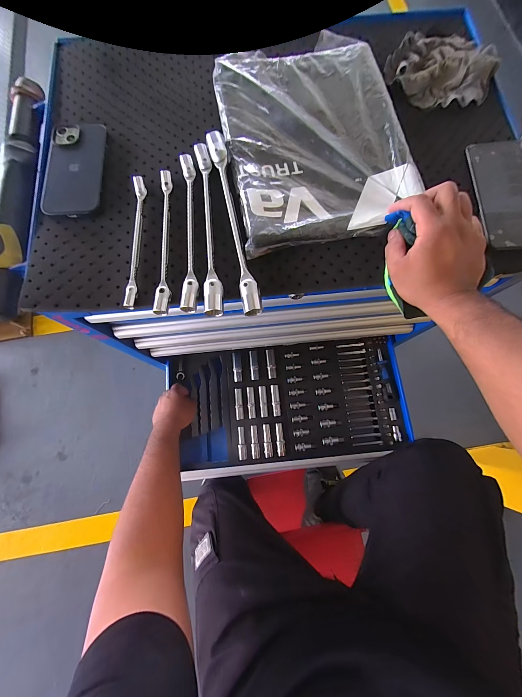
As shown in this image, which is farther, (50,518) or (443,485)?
(50,518)

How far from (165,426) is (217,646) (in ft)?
1.059

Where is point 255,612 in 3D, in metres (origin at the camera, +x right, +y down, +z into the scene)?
(-0.008, 0.396, 0.409)

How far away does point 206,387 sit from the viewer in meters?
0.707

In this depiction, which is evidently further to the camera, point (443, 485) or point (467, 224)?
point (443, 485)

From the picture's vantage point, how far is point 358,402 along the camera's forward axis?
696mm

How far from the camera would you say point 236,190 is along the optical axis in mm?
358

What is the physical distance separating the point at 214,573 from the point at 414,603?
30.9 centimetres

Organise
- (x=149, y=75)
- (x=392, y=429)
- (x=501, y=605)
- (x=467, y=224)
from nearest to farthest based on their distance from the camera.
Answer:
(x=467, y=224) → (x=501, y=605) → (x=149, y=75) → (x=392, y=429)

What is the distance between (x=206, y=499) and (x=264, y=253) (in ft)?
1.816

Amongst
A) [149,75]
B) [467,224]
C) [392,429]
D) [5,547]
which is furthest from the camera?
[5,547]

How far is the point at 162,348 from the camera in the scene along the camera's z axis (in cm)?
61.9

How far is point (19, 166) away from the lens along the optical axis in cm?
41.9

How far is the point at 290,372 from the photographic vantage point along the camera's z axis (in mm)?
713

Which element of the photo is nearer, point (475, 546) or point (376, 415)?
point (475, 546)

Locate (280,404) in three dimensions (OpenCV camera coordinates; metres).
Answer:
(0.050, 0.143, 0.694)

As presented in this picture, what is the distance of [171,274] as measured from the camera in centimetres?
34.2

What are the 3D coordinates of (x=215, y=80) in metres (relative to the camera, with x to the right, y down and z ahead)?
(-0.067, -0.389, 0.396)

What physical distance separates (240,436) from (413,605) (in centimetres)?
42.0

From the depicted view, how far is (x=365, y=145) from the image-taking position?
1.216 ft

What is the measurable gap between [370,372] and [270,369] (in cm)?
26.1

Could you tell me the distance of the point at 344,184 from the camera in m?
0.361

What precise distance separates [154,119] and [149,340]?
0.365 metres
